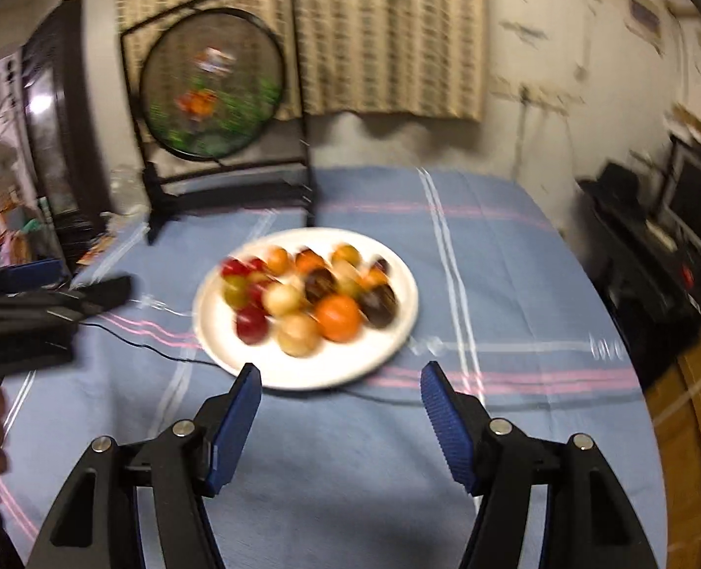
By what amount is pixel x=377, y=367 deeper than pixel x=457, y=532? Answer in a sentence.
Pixel x=377, y=367 is more remote from the camera than pixel x=457, y=532 by 5.1 in.
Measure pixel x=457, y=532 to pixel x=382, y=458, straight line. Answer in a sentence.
The straight-line distance between pixel x=457, y=532 and pixel x=382, y=458 is 3.7 in.
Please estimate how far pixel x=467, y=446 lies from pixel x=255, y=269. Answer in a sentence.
A straight line from pixel x=467, y=446 to pixel x=255, y=269 would be 13.8 in long.
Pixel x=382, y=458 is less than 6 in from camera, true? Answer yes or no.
no
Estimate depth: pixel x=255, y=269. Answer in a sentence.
The camera sees pixel x=255, y=269 at a depth of 15.0 in.
